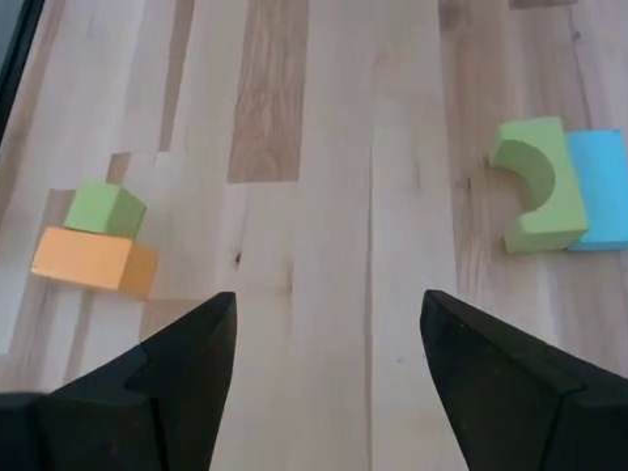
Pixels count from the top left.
If I exchange the positions of the light blue block seen at (615,233) and the orange bar, which way does the orange bar travel in this photo, left or right? right
Nudge the orange bar a little rightward in the picture: are the green block seen at (534,155) and the orange bar then closer together or further apart? closer together
In OpenGL-style texture coordinates with v = 0 at the bottom of the image, which has the smaller v, the orange bar or the green block seen at (534,155)? the orange bar
On a centred gripper, which side is a bumper pad against the light blue block seen at (615,233) least needed, right or left? left
Measuring distance in pixels from the image's bottom edge, which of the green block seen at (534,155) or the orange bar is farther? the green block
